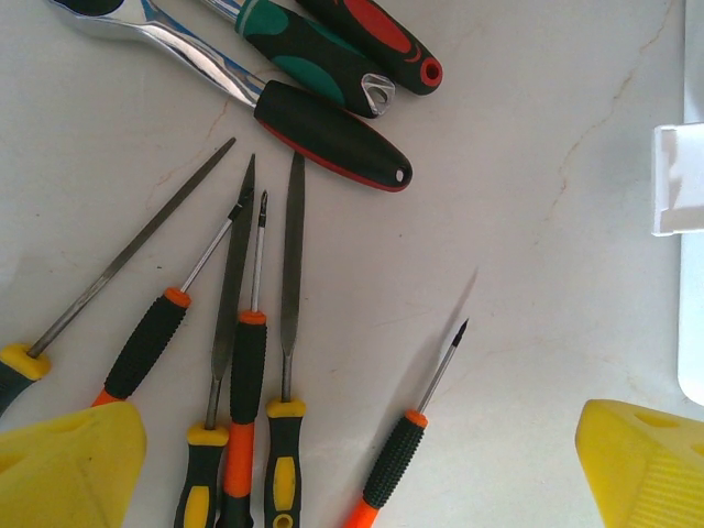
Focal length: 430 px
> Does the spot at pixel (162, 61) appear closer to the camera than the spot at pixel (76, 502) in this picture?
No.
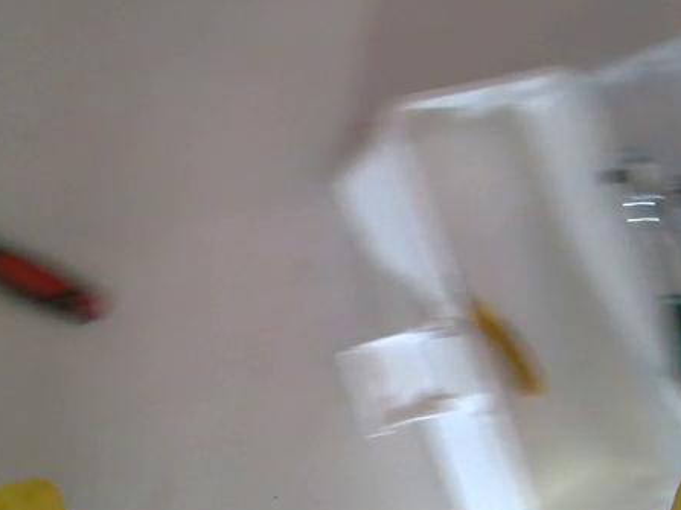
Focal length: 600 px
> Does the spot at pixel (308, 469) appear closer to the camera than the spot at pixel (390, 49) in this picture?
Yes.
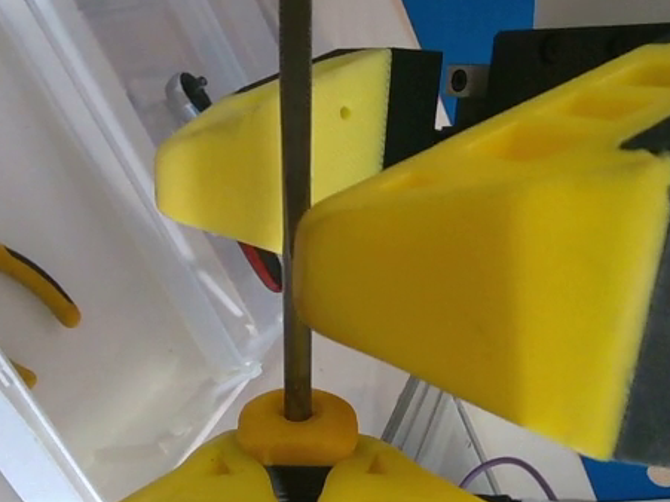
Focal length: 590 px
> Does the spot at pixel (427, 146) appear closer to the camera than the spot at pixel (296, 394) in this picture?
No.
